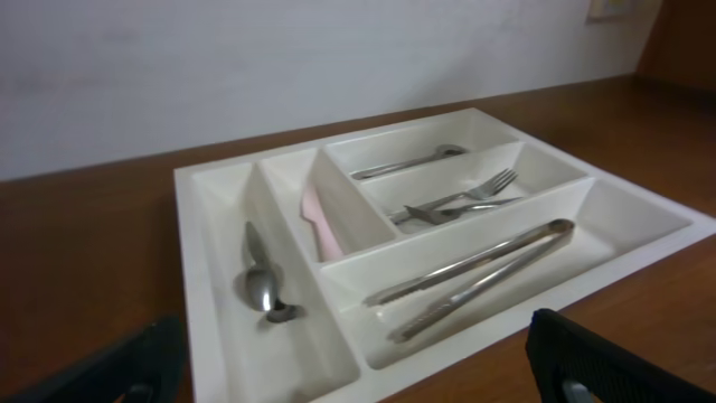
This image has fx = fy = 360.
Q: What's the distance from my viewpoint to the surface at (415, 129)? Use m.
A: Somewhere near 0.512 meters.
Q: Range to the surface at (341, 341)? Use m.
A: Roughly 0.239 meters from the viewpoint.
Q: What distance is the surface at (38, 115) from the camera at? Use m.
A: I'd say 0.482 meters.
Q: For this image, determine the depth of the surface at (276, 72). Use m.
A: 0.578 meters, roughly.
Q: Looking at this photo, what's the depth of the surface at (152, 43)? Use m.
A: The depth is 0.494 meters.
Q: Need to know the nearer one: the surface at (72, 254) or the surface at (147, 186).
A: The surface at (72, 254) sits closer.
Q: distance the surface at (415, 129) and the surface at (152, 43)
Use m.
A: approx 0.381 meters
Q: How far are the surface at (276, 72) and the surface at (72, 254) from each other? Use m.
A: About 0.372 meters.
